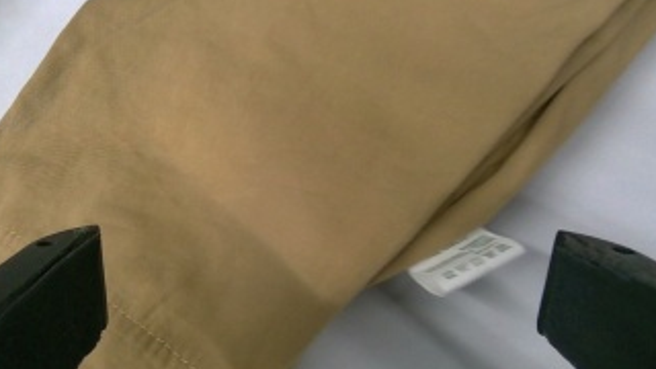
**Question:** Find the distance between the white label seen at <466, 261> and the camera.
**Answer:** Relative to the camera, the white label seen at <466, 261> sits at a depth of 117 mm.

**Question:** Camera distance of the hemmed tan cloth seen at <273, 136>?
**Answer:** The depth of the hemmed tan cloth seen at <273, 136> is 140 mm.

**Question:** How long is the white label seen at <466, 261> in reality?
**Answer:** Based on the photo, the length of the white label seen at <466, 261> is estimated at 27 mm.

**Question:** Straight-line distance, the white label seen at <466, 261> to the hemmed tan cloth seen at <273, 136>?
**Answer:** The distance separating the white label seen at <466, 261> and the hemmed tan cloth seen at <273, 136> is roughly 67 mm.

